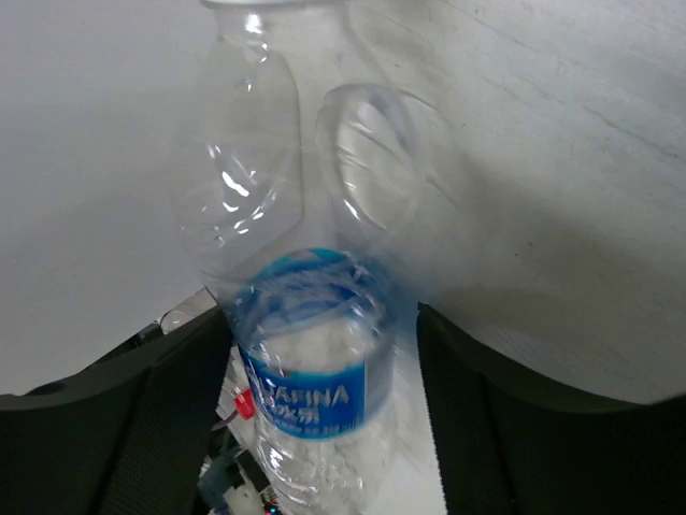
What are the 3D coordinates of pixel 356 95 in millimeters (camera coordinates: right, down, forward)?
(4, -50, 130)

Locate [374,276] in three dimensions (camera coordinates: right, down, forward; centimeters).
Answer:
(1.2, 0.7, 15.8)

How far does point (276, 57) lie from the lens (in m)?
0.150

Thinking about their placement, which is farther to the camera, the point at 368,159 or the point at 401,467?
the point at 401,467

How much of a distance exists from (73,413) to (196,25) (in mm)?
124

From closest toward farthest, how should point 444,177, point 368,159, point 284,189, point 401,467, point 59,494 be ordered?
point 59,494 → point 444,177 → point 368,159 → point 284,189 → point 401,467

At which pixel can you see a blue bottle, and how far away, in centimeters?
(311, 397), 13.4 centimeters

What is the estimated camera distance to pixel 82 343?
0.522 ft

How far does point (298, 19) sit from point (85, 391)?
0.397ft

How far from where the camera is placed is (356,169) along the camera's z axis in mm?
147

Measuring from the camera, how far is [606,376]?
0.343ft

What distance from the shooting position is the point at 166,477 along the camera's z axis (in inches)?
3.59

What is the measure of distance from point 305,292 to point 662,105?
0.102m

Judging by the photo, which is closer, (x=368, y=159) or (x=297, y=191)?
(x=368, y=159)

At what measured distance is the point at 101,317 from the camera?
0.160 meters

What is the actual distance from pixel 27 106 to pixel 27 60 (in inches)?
0.46

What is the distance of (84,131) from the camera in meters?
0.125

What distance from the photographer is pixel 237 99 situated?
15.5cm
